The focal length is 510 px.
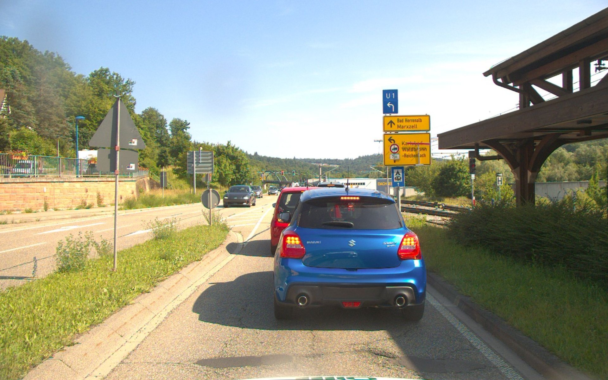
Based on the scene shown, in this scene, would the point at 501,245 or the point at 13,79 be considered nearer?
the point at 501,245

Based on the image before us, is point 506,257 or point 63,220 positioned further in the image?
point 63,220

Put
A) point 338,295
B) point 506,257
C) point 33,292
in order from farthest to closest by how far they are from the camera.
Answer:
point 506,257
point 33,292
point 338,295

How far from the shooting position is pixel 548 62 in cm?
1322

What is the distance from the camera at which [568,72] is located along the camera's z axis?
1335cm

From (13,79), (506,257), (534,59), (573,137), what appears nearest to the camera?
(506,257)

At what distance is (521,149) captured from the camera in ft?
43.5

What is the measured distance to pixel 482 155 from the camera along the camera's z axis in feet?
46.4

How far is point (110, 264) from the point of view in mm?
8255

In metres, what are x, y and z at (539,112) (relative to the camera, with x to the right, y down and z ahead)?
(4.38, -1.34, 9.70)

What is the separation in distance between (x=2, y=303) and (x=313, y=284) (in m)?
3.32

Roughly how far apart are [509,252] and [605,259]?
148 inches

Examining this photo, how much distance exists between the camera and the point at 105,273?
7523mm

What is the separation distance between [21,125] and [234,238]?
228ft

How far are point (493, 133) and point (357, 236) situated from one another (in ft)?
23.8

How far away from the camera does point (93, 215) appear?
78.4 feet

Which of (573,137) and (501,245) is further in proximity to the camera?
(573,137)

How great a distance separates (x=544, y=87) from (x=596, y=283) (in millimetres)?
6535

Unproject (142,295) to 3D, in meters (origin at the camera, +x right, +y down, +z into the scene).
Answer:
(-2.11, 1.31, 6.50)

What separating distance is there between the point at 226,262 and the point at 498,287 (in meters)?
5.41

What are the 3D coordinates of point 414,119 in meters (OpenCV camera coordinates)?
(4.01, -2.45, 19.47)

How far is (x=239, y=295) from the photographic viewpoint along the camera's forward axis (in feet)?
23.5

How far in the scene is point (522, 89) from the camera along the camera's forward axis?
13.1m
